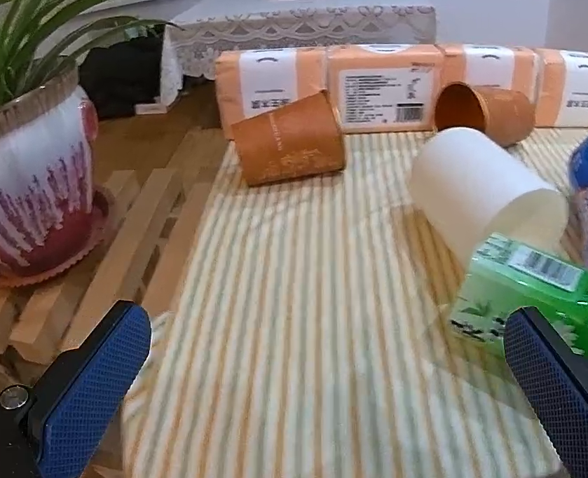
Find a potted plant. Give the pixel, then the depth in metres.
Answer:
(11, 177), 0.243 metres

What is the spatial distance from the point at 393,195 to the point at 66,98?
26.4 cm

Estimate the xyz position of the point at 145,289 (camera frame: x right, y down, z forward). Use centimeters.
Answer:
(-11.5, 4.1, 32.1)

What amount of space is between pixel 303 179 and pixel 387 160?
8.1 centimetres

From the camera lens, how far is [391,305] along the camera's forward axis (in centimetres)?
25.4

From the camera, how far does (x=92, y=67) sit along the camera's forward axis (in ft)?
4.256

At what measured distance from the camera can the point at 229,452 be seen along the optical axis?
0.189m

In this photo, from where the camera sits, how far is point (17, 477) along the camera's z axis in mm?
51

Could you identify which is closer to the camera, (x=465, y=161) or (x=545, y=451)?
(x=545, y=451)

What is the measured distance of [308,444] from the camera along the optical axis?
0.191m

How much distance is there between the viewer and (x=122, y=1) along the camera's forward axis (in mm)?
1537

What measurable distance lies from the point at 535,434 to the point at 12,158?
0.343 m

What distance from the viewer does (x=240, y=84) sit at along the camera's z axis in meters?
0.401

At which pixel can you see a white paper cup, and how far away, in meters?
(488,191), 0.222 meters

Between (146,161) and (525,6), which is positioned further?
(525,6)

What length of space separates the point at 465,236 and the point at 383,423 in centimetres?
11.4

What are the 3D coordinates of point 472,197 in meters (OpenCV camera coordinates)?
(0.101, -0.022, 0.230)

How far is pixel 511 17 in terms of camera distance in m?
1.500

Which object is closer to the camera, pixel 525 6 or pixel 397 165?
pixel 397 165
